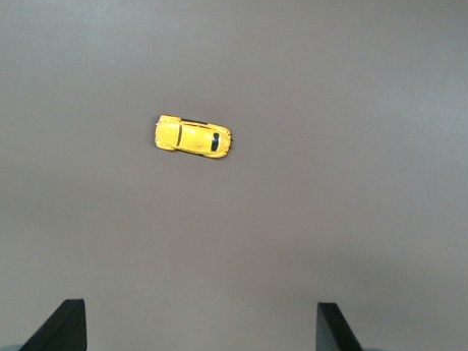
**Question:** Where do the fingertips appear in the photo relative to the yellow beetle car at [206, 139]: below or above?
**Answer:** In the photo, the fingertips are below the yellow beetle car at [206, 139].

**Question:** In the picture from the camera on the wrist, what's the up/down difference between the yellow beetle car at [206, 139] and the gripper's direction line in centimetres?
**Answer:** A correction of 5.3 cm up.

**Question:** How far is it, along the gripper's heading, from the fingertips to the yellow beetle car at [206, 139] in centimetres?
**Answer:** 39.1 cm more.

